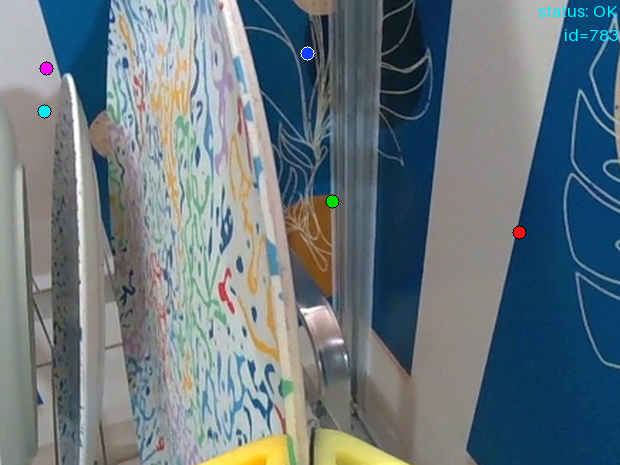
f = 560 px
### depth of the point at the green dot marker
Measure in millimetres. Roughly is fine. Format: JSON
{"result_mm": 660}

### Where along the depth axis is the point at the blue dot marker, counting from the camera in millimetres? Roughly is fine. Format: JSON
{"result_mm": 559}

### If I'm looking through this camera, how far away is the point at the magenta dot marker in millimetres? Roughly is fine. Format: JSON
{"result_mm": 473}

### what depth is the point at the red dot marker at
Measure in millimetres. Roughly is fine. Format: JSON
{"result_mm": 424}

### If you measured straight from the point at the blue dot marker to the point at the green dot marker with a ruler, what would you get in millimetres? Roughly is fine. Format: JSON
{"result_mm": 175}

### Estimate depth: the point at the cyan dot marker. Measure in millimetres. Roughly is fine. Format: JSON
{"result_mm": 489}

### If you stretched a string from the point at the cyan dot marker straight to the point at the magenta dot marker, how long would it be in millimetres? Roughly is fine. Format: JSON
{"result_mm": 37}

